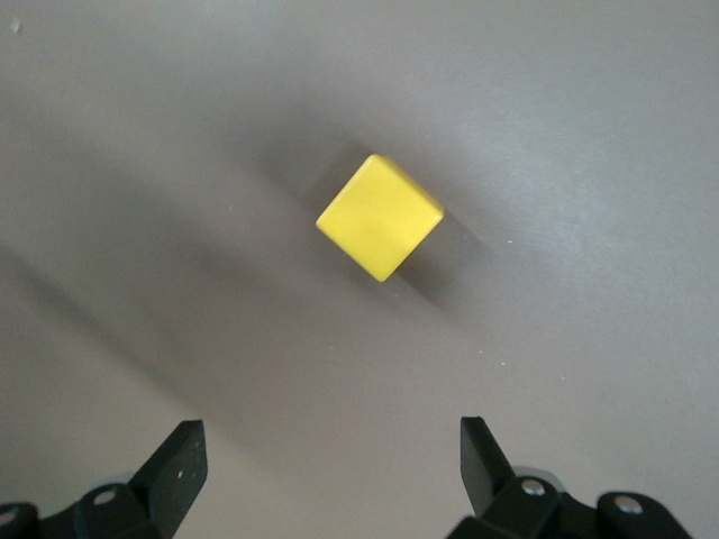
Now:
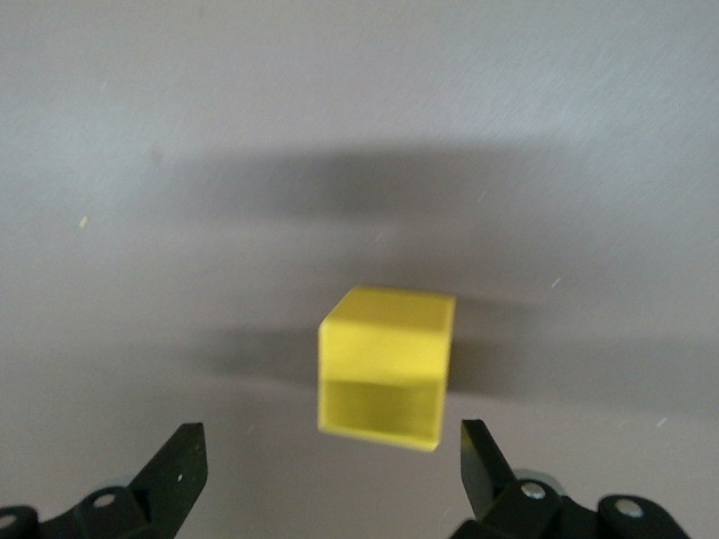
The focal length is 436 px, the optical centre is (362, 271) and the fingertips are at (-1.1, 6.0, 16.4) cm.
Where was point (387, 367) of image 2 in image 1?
[383, 216]
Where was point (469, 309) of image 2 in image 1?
[445, 223]
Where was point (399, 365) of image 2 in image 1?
[393, 218]
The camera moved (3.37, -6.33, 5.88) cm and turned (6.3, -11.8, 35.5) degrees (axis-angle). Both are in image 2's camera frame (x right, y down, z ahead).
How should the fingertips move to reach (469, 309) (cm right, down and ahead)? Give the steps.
Same point in image 1: (445, 223)
Lens distortion: small
Without the rotation = (445, 223) rotated by (-6.3, 11.8, -35.5) degrees = (504, 198)
Shift in y = 198 − 309 = -111 px
Pixels from centre = 198 − 271 = -73 px
Depth = (focal length × move down − pixels from centre × move ahead) / shift = (436 × (-6.33) − (-73) × 5.88) / (-111) = (-2759.88 − (-429.24)) / (-111) = -2330.64 / (-111) = 21.0 cm
Right of the camera = (x − centre x) × depth / focal length = (469 − 362) × 21.0 / 436 = 5.2 cm
Down from the camera = (y − centre y) × depth / focal length = (309 − 271) × 21.0 / 436 = 1.8 cm
From the fingertips = (right, down, depth) − fingertips = (5.2, 1.8, 21.0) − (-1.1, 6.0, 16.4) = (6.3, -4.2, 4.6) cm
Between the fingers? no
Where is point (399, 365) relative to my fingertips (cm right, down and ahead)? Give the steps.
Same point in image 1: (393, 218)
Lens distortion: small
Without the rotation = (393, 218) rotated by (-6.3, 11.8, -35.5) degrees = (456, 227)
Shift in y = 227 − 365 = -138 px
Pixels from centre = 227 − 271 = -44 px
Depth = (focal length × move down − pixels from centre × move ahead) / shift = (436 × (-6.33) − (-44) × 5.88) / (-138) = (-2759.88 − (-258.72)) / (-138) = -2501.16 / (-138) = 18.1 cm
Right of the camera = (x − centre x) × depth / focal length = (399 − 362) × 18.1 / 436 = 1.5 cm
Down from the camera = (y − centre y) × depth / focal length = (365 − 271) × 18.1 / 436 = 3.9 cm
From the fingertips = (right, down, depth) − fingertips = (1.5, 3.9, 18.1) − (-1.1, 6.0, 16.4) = (2.6, -2.1, 1.7) cm
Between the fingers? no
